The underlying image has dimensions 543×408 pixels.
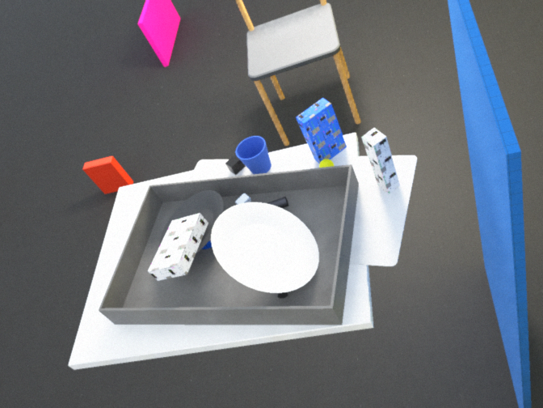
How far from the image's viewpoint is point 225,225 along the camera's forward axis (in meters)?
1.333

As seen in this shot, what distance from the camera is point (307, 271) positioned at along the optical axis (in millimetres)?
1309

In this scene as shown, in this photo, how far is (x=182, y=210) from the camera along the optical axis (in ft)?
5.110

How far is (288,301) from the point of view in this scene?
1297 mm

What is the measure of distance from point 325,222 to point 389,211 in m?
0.163

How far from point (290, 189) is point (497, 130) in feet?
2.435

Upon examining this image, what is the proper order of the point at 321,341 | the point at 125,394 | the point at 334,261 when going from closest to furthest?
the point at 334,261 → the point at 321,341 → the point at 125,394

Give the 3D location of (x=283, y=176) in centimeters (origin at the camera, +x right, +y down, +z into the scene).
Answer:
(3.1, -7.3, 147.1)

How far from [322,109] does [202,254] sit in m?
0.490

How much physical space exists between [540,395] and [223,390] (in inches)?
43.79

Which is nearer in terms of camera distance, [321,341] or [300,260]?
[300,260]

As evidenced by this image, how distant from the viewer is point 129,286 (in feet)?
4.924

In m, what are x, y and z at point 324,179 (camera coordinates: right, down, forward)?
(0.137, -0.064, 1.450)

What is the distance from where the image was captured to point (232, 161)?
5.337ft

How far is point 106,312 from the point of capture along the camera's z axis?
1.394m

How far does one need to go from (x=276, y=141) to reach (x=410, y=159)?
155.3 centimetres

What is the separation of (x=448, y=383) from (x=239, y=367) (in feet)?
2.583

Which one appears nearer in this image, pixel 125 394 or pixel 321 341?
pixel 321 341

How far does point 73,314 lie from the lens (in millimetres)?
2678

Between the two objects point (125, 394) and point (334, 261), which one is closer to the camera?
point (334, 261)

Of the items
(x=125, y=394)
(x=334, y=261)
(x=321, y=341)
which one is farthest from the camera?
(x=125, y=394)

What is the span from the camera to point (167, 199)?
5.435 feet

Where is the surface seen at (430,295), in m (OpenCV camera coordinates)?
(0.594, 0.343, 2.082)
